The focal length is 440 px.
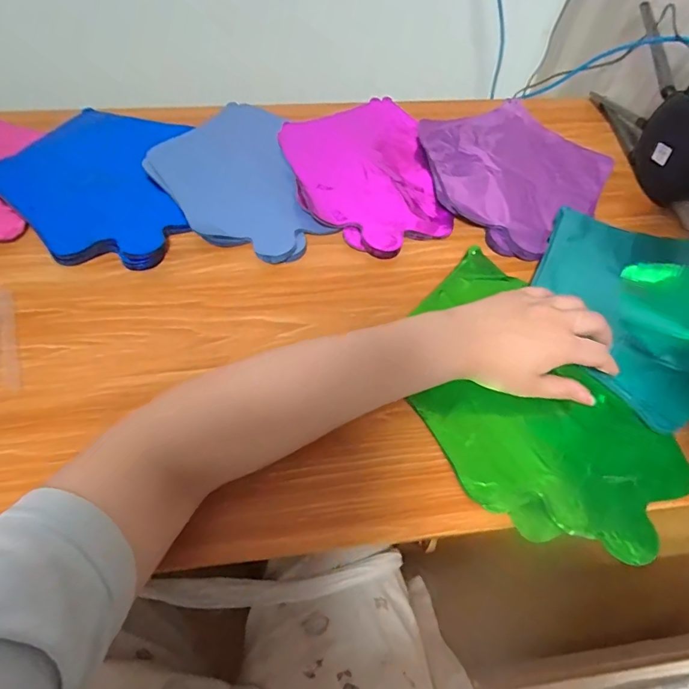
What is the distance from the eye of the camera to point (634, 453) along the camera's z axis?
1.255 ft

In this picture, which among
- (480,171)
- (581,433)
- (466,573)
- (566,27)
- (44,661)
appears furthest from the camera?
(466,573)

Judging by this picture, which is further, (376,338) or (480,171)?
(480,171)

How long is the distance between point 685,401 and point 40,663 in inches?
19.44

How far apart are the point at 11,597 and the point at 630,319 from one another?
51.1cm

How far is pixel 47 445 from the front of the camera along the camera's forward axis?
0.374 meters

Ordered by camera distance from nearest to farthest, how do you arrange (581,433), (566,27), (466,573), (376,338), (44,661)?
1. (44,661)
2. (376,338)
3. (581,433)
4. (566,27)
5. (466,573)

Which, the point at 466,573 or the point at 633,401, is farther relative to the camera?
the point at 466,573

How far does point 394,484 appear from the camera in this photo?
363 millimetres

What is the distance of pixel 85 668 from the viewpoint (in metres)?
0.220

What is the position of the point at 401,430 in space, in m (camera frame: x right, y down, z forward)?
(0.049, 0.074, 0.380)

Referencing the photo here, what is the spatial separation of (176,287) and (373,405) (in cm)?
24.5

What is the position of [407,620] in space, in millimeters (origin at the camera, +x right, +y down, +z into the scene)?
(72, 317, 509)

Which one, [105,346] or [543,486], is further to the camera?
[105,346]

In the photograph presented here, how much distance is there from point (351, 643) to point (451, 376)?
1.053 ft

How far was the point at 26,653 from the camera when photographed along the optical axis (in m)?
0.200

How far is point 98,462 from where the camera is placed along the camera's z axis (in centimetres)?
27.3

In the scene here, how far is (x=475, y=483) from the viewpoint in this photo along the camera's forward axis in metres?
0.356

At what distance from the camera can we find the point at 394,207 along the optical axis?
50.7 centimetres

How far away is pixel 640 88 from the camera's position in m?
0.584

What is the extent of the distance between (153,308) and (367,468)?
0.259 meters

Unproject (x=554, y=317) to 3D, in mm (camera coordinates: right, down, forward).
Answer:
(170, -22, 359)

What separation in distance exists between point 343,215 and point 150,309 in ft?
0.737
